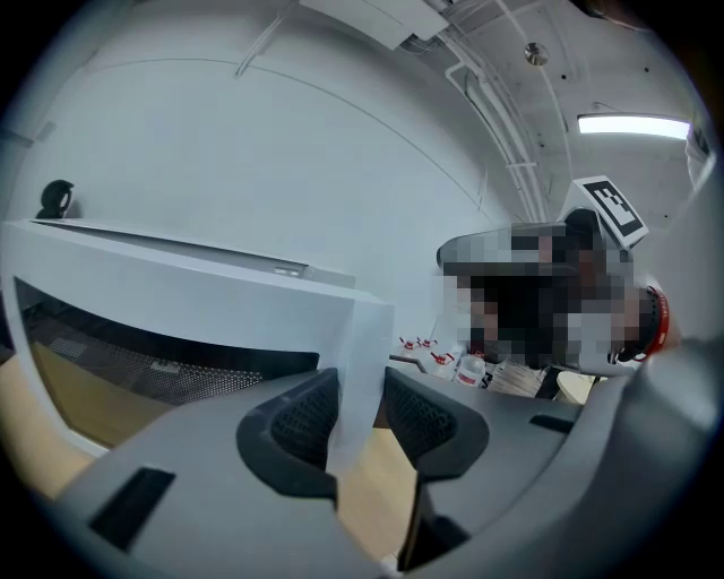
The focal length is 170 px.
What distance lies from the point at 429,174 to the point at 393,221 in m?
0.66

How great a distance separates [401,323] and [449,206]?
52.38 inches

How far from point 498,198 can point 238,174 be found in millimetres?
3330

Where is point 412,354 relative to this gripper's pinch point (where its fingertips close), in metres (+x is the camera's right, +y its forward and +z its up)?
(0.436, 1.318, -0.567)

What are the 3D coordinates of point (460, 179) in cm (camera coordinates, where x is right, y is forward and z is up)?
(113.4, 162.7, 121.9)

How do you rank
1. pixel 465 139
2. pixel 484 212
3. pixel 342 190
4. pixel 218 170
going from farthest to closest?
pixel 484 212 → pixel 465 139 → pixel 342 190 → pixel 218 170

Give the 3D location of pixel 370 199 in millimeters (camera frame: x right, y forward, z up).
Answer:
(60, 1178, 627)

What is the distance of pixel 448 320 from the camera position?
1753 millimetres

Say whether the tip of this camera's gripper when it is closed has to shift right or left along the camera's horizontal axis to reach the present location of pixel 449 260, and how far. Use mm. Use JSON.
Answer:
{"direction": "right", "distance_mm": 63}

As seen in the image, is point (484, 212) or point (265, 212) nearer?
point (265, 212)

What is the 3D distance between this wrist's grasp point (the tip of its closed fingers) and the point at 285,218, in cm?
106.3

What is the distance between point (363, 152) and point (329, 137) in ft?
0.88

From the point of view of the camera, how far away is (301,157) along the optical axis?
2.933 ft

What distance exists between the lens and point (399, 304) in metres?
1.54

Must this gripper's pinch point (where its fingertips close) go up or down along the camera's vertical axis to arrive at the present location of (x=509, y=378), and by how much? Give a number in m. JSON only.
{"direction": "down", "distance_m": 1.537}

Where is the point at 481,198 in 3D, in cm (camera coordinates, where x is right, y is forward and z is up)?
(161.2, 190.3, 117.5)

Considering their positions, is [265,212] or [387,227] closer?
[265,212]

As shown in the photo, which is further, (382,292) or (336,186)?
(382,292)

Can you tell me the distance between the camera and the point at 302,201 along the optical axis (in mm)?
970

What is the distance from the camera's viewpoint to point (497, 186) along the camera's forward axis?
2.10 metres

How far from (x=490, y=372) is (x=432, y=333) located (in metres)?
1.30

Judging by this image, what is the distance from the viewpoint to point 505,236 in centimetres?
10.1

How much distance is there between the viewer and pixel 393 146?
1.16 meters

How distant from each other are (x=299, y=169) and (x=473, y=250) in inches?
45.39

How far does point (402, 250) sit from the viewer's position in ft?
4.65

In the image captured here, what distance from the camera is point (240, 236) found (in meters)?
0.85

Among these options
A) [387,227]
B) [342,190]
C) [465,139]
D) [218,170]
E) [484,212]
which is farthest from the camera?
[484,212]
